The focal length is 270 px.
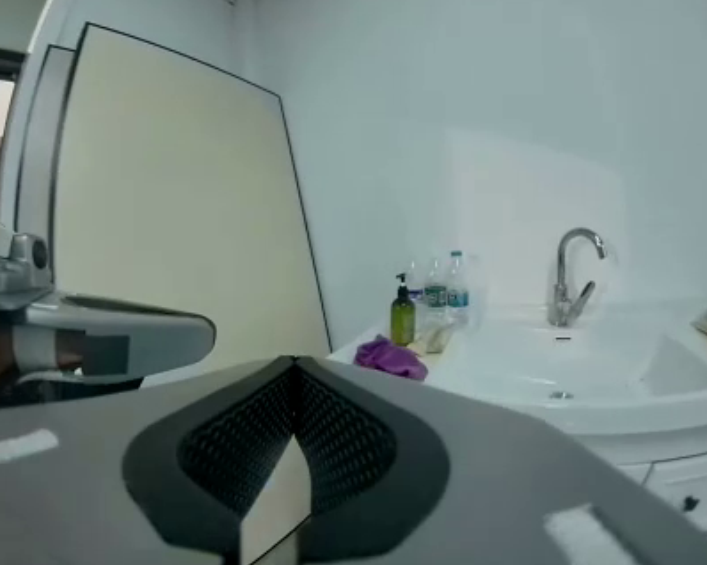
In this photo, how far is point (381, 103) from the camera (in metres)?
0.888

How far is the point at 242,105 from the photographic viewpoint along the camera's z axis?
2.940 ft

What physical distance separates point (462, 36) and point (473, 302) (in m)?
0.921

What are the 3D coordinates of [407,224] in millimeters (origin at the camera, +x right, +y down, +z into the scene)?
(195, -199, 938)

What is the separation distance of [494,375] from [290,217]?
878 mm

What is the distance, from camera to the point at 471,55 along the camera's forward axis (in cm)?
70.4

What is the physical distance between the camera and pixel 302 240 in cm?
109.4

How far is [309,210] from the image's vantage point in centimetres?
112.3

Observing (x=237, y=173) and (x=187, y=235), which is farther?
(x=237, y=173)

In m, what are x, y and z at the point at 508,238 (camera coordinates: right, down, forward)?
(0.485, -0.119, 0.793)

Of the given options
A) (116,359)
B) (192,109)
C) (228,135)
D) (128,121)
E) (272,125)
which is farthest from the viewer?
(272,125)

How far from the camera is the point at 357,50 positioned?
0.871m

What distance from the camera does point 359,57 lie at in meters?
0.877

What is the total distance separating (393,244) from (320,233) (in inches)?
12.71

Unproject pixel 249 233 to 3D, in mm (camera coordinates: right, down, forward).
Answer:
(-363, -166, 882)

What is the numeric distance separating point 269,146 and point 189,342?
1099 mm

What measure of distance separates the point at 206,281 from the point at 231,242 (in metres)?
0.163

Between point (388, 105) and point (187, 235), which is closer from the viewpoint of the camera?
point (187, 235)

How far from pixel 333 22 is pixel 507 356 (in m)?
1.451

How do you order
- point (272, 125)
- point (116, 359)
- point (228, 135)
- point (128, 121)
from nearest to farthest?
point (116, 359)
point (128, 121)
point (228, 135)
point (272, 125)

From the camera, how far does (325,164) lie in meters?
1.045

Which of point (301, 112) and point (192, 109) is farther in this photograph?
point (301, 112)

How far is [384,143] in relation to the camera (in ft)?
3.007
